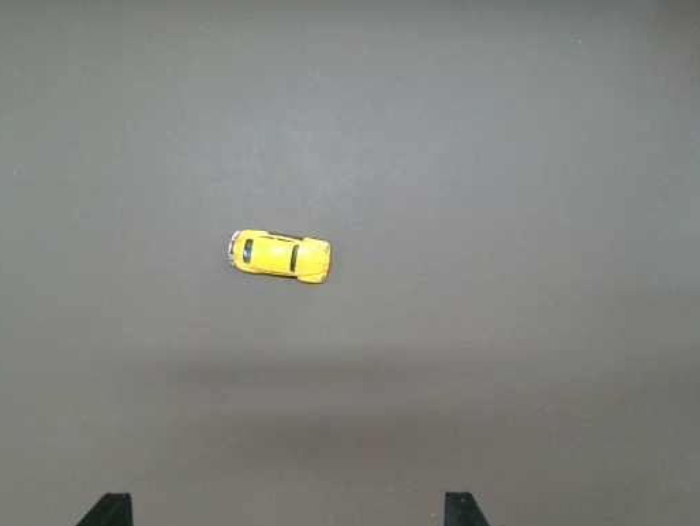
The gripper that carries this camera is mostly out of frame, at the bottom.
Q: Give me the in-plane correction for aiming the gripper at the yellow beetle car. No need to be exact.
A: left by 6 cm / up by 8 cm
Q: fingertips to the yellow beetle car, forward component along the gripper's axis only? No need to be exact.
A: 41 cm
